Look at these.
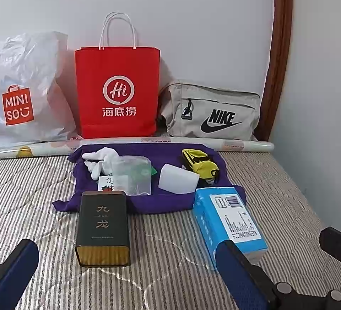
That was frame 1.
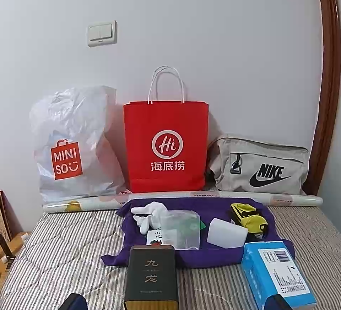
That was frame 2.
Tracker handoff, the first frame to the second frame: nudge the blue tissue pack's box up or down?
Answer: Down
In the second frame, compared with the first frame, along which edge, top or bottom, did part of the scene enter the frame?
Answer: Top
